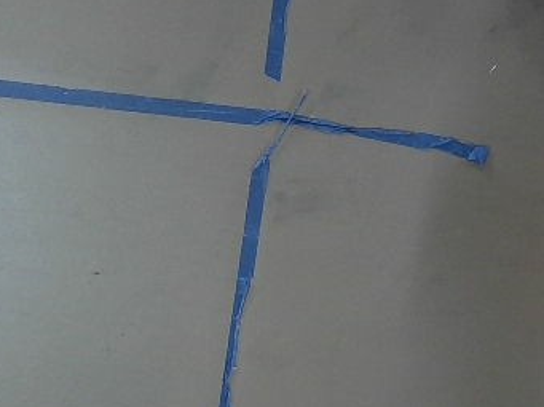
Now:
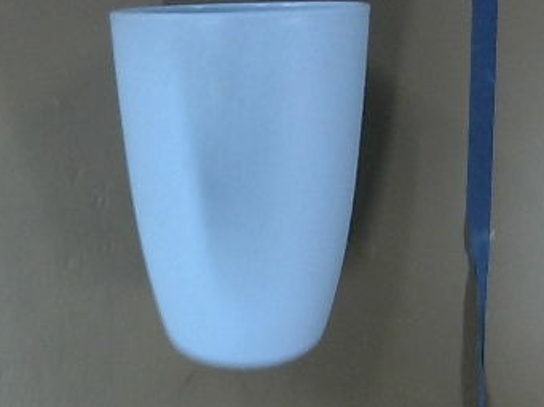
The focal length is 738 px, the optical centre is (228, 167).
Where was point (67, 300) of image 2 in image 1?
out of view
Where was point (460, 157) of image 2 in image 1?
out of view
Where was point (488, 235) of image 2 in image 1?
out of view
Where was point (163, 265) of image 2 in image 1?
out of view
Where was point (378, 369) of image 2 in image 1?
out of view
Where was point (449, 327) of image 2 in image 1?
out of view
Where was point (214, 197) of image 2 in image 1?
out of view
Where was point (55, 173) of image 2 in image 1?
out of view
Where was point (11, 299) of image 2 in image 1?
out of view
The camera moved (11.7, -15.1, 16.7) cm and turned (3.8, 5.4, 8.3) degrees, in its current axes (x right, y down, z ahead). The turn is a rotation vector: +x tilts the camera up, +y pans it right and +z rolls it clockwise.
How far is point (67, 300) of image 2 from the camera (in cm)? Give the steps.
Same point in image 1: out of view, so can't triangulate
Estimated depth ≈ 27.1 cm
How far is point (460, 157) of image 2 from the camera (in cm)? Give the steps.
Same point in image 1: out of view, so can't triangulate
Estimated depth ≈ 28.0 cm
